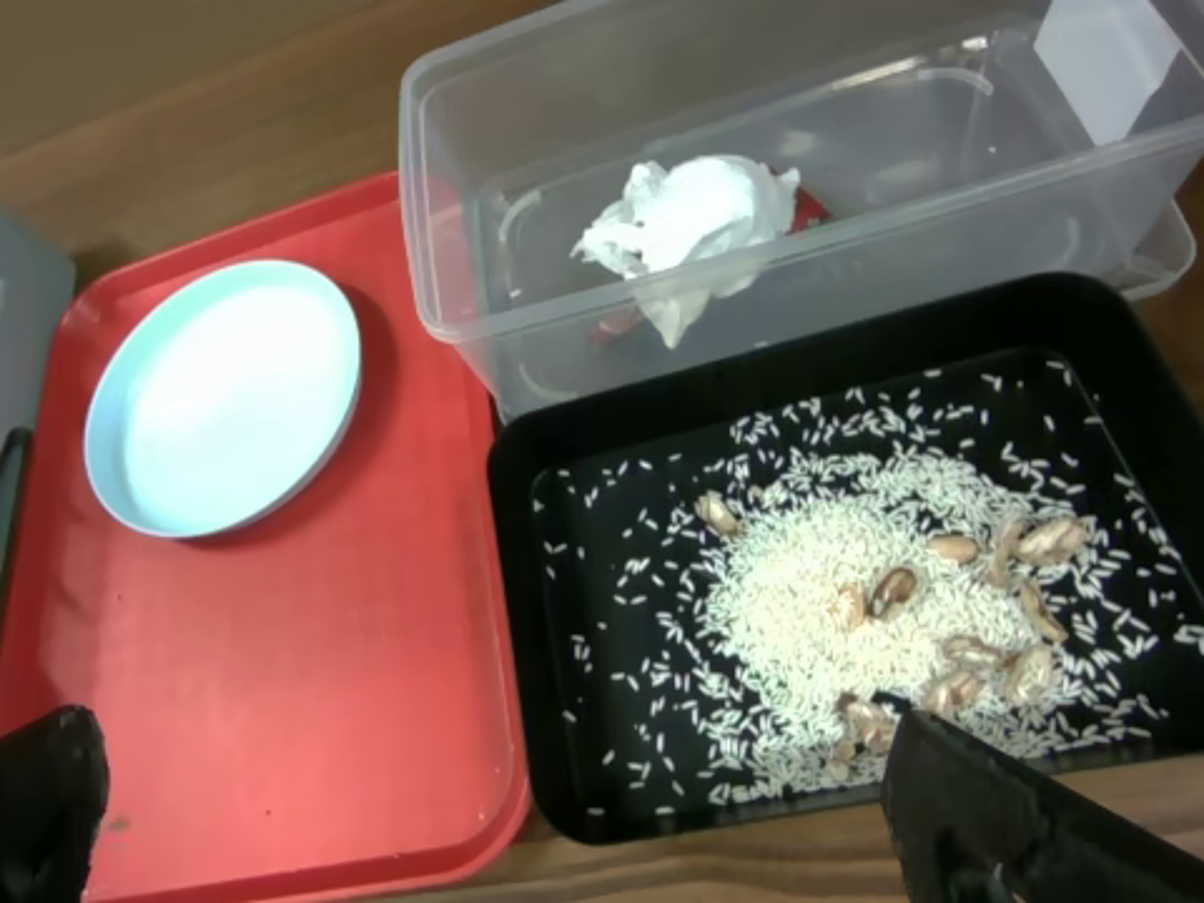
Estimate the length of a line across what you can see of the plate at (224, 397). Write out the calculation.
Physical size ~ 18.2 cm
Edges: (102, 499), (348, 302)
Size in pixels = sqrt((348 - 102)**2 + (499 - 302)**2) = 315 px
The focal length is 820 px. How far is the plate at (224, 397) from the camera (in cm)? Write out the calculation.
Depth = focal length * physical size / size in pixels = 820 * 18.2 / 315 = 47.4 cm
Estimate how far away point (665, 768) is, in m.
0.334
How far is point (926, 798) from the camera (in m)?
0.086
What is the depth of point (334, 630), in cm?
40.7
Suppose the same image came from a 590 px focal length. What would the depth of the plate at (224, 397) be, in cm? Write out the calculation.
Depth = focal length * physical size / size in pixels = 590 * 18.2 / 315 = 34.1 cm
